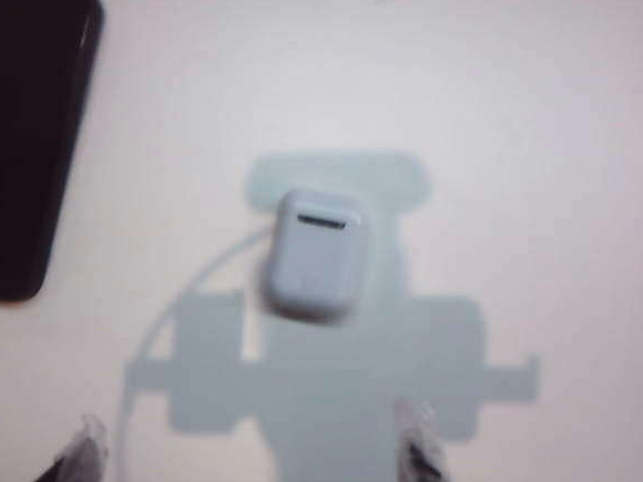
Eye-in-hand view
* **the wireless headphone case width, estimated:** 1.7 inches
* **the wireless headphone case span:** 2.5 inches
